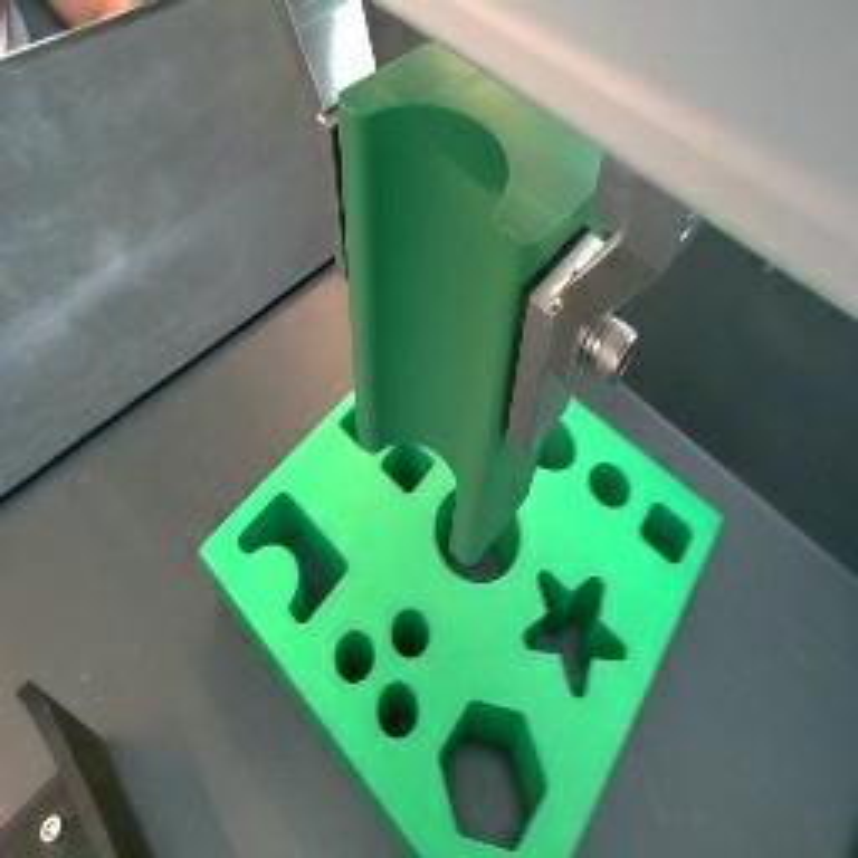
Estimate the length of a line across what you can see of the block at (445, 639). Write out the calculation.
Real span ≈ 23.5 cm
Edge pixels: (335, 750), (636, 449)
Span in pixels = √((636 − 335)² + (750 − 449)²) = 426 px
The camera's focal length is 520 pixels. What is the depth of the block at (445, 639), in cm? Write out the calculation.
Distance = focal length × real span ÷ span in pixels = 520 × 23.5 ÷ 426 = 28.7 cm
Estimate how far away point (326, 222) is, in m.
0.508
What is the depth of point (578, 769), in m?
0.257
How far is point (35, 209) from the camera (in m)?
0.393
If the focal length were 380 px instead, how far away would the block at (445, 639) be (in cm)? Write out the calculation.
Distance = focal length × real span ÷ span in pixels = 380 × 23.5 ÷ 426 = 21.0 cm
